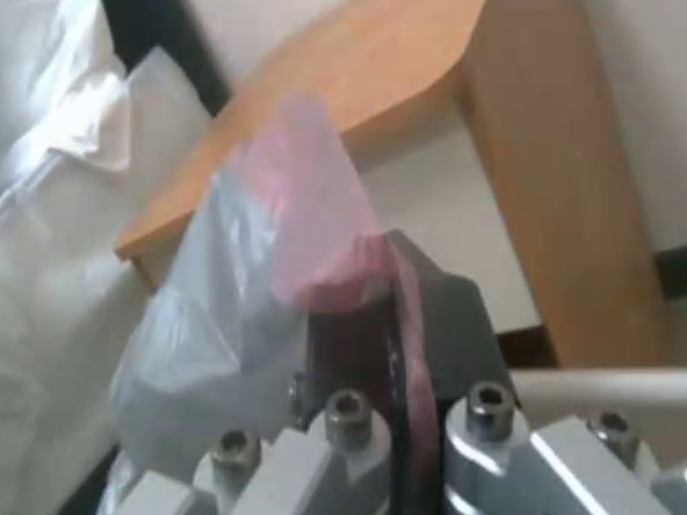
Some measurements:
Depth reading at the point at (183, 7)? 80.5 cm or so.
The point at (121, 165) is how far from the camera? Roughly 65.7 cm.
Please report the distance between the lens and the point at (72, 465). Roughly 56.0 cm from the viewpoint.
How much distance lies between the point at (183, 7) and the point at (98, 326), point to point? Roughly 38.3 cm.
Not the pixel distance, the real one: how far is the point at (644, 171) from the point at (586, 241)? I get 24.6 cm.
